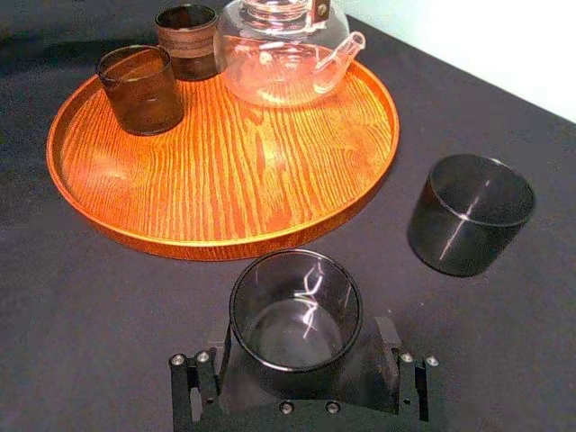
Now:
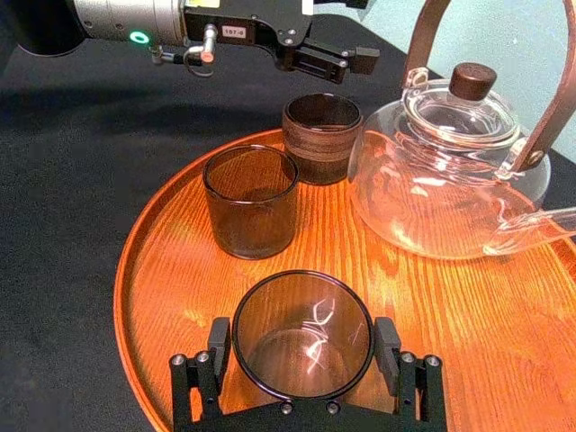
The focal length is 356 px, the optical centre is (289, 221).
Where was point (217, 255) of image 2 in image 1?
[126, 137]
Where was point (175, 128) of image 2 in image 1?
[65, 61]
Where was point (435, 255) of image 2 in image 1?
[288, 103]
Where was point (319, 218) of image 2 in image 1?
[202, 101]
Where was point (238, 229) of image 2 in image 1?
[135, 108]
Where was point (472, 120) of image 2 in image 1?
out of view
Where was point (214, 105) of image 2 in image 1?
[97, 38]
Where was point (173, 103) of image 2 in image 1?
[57, 42]
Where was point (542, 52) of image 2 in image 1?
out of view
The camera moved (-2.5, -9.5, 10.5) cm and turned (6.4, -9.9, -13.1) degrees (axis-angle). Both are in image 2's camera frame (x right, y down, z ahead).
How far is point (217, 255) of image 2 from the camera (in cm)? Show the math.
Same point in image 1: (126, 137)
Lens distortion: small
Corrected for the turn = (126, 137) rotated by (-6.4, 9.9, 13.1) degrees = (215, 156)
Shift in y = 156 − 255 = -99 px
Pixels from centre = 156 − 221 = -65 px
Depth = (focal length × move down − pixels from centre × move ahead) ÷ shift = (356 × (-9.5) − (-65) × 10.5) ÷ (-99) = (-3382 − (-682.5)) ÷ (-99) = -2699.5 ÷ (-99) = 27.3 cm
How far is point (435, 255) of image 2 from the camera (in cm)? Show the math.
Same point in image 1: (288, 103)
Lens distortion: small
Corrected for the turn = (288, 103) rotated by (-6.4, 9.9, 13.1) degrees = (371, 153)
Shift in y = 153 − 255 = -102 px
Pixels from centre = 153 − 221 = -68 px
Depth = (focal length × move down − pixels from centre × move ahead) ÷ shift = (356 × (-9.5) − (-68) × 10.5) ÷ (-102) = (-3382 − (-714)) ÷ (-102) = -2668 ÷ (-102) = 26.2 cm
